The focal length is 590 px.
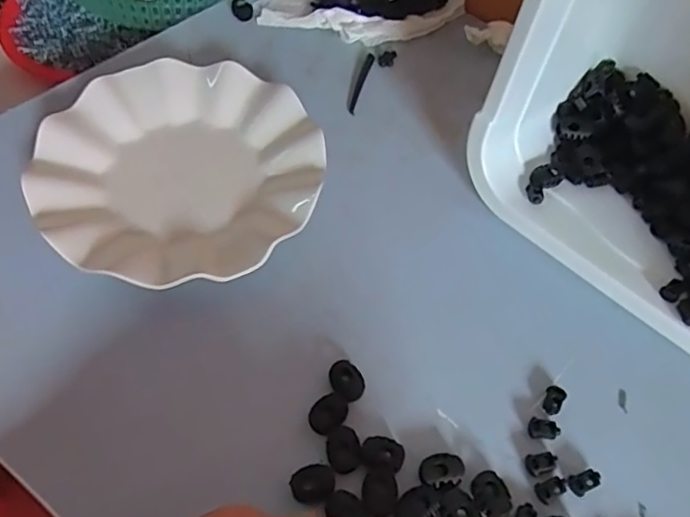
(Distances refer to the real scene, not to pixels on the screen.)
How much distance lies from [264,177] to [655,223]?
25.6cm

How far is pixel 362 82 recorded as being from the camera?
0.462 m

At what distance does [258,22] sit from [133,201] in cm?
21.0

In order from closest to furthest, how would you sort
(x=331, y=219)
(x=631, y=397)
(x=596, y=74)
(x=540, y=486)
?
(x=540, y=486) < (x=631, y=397) < (x=331, y=219) < (x=596, y=74)

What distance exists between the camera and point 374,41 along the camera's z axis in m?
0.486

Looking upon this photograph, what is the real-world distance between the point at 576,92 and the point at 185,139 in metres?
0.275

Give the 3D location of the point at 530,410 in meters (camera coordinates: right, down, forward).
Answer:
(0.101, 0.083, 0.321)

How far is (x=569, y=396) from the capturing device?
32.3cm

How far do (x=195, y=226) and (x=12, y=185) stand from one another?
143mm

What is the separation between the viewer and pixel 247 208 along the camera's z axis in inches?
15.14

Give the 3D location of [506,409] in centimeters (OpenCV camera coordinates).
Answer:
(8.8, 8.2, 32.2)

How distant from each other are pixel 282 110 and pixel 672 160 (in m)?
0.264

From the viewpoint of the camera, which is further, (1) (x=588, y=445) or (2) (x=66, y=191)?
(2) (x=66, y=191)

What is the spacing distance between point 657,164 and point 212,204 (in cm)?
29.1

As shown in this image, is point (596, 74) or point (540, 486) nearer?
point (540, 486)

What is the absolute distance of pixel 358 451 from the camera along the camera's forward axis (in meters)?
0.299

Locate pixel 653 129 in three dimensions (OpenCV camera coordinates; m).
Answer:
(0.207, -0.087, 0.397)

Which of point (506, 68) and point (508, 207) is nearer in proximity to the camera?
point (506, 68)

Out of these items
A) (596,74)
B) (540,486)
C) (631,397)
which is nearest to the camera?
(540,486)

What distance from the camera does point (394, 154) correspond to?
407 mm

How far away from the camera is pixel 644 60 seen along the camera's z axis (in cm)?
39.7

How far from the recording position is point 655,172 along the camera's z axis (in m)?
0.383

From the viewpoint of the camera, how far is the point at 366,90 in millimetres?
457
